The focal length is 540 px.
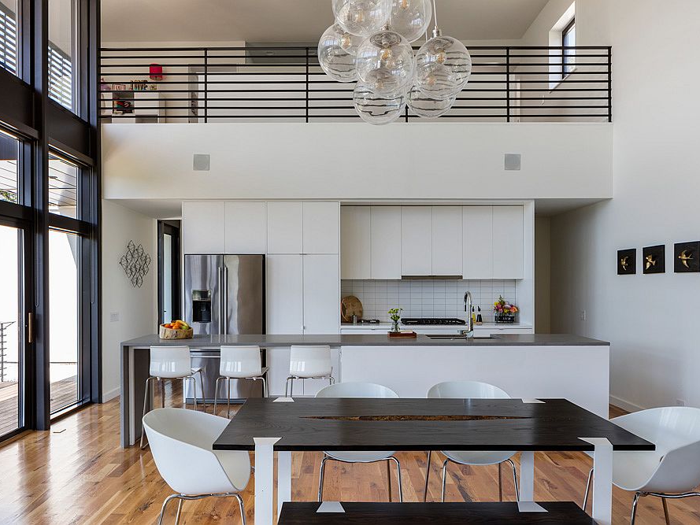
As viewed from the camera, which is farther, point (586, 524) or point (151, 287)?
point (151, 287)

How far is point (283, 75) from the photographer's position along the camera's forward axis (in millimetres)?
6750

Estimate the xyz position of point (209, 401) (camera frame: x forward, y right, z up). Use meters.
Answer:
(5.85, -1.52, -1.50)

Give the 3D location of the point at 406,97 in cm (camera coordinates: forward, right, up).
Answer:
(288, 30, 88)

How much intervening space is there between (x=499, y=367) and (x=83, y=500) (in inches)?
123

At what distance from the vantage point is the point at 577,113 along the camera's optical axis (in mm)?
6509

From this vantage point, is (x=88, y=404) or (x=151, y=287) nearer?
(x=88, y=404)

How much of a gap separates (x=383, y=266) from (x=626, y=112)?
314cm

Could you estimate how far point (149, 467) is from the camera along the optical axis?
3865mm

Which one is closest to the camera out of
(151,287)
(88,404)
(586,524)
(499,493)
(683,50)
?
(586,524)

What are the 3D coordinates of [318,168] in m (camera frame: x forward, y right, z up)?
(6.05, -0.35, 1.05)

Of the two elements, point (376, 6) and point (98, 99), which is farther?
point (98, 99)

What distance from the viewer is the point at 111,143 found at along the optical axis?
19.8 ft

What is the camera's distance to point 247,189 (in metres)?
6.04

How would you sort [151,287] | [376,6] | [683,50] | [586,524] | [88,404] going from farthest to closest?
1. [151,287]
2. [88,404]
3. [683,50]
4. [376,6]
5. [586,524]

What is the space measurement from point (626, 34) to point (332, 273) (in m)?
3.99

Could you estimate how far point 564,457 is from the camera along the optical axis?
408 cm

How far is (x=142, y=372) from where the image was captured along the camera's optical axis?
462 cm

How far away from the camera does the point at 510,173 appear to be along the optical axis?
6038 mm

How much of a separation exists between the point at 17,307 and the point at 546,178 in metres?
5.39

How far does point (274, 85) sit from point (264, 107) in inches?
22.6

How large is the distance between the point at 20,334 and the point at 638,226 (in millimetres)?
5824

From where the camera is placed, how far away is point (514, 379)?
445 cm
